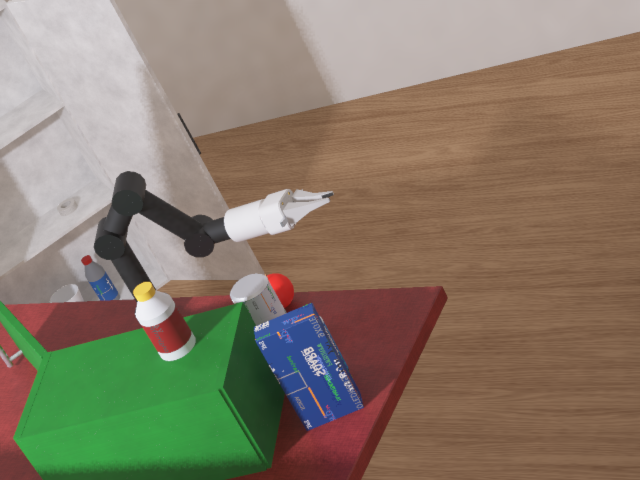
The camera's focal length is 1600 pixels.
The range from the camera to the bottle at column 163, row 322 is two hundred thirty-four centimetres.
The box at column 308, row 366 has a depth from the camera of two hundred thirty-four centimetres.
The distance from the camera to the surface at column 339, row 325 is two hundred fifty-eight centimetres.
